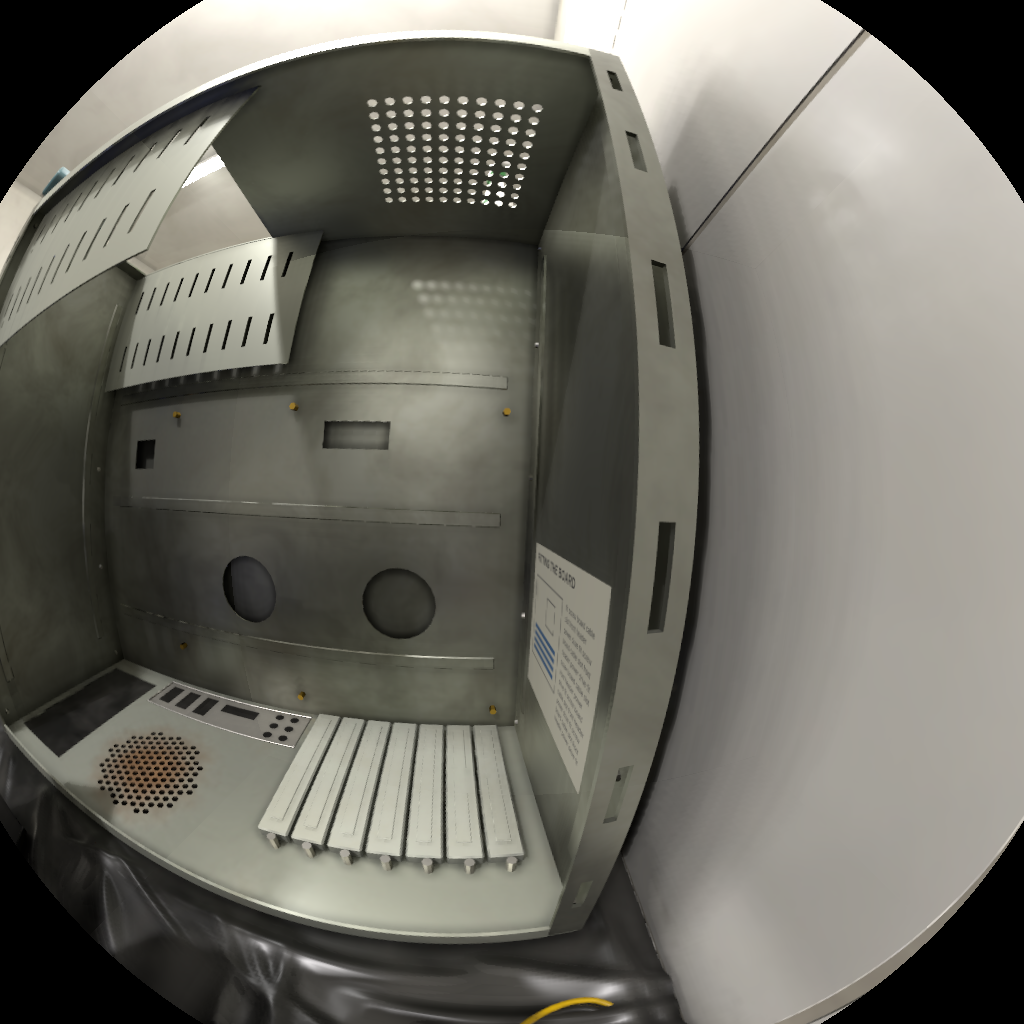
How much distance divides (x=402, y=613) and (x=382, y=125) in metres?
0.330

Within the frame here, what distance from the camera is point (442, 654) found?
0.247m

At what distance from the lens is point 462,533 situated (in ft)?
0.804

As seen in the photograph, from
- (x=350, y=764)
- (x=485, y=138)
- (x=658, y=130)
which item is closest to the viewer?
(x=658, y=130)

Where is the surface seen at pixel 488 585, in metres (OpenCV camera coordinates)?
(-0.017, 0.052, 0.249)

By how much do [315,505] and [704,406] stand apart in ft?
0.785

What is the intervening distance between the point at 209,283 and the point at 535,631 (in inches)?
15.92

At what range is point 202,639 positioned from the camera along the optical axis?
0.215 meters

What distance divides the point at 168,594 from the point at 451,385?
30.7 cm

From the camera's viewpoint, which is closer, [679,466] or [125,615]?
[679,466]

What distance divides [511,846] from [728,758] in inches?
4.95

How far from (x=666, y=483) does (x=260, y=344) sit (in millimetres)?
280

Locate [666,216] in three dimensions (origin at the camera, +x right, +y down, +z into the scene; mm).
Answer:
(41, -79, 67)

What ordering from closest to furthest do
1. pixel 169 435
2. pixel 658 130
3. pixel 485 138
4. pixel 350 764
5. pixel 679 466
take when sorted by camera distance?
pixel 679 466 < pixel 658 130 < pixel 485 138 < pixel 350 764 < pixel 169 435

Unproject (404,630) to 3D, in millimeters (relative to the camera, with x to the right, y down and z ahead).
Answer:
(-81, 90, 254)

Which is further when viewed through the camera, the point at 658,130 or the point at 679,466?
the point at 658,130

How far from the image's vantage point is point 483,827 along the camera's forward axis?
0.484ft

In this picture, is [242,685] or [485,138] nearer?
[485,138]

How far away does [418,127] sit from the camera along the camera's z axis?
0.380 ft

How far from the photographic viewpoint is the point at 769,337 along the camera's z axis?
0.076 meters

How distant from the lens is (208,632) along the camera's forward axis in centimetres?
21.5

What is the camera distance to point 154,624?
20.5 cm

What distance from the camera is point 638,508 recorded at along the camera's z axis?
68mm
